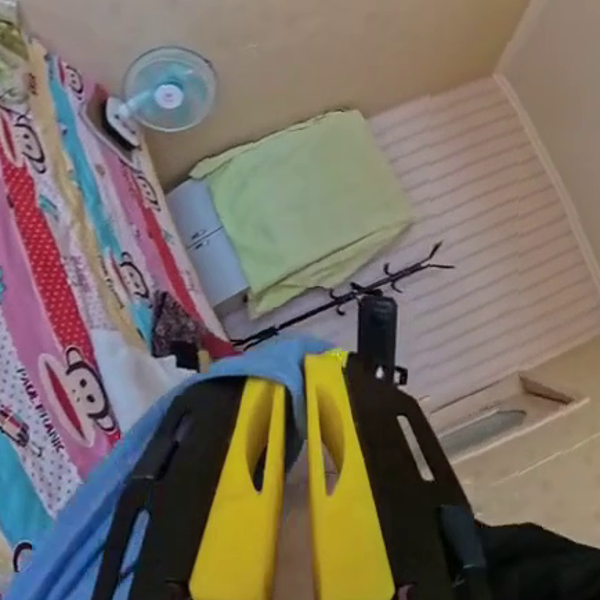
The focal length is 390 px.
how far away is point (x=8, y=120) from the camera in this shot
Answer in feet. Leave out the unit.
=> 2.4
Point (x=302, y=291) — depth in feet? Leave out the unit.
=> 7.4
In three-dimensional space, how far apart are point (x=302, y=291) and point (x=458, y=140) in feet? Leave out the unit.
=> 4.7
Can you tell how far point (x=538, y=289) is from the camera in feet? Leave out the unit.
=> 7.3
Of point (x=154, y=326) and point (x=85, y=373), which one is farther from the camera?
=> point (x=154, y=326)
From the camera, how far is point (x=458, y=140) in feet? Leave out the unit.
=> 7.6
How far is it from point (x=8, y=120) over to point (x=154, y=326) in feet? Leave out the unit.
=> 2.1
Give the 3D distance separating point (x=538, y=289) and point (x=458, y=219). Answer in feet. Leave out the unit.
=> 2.2
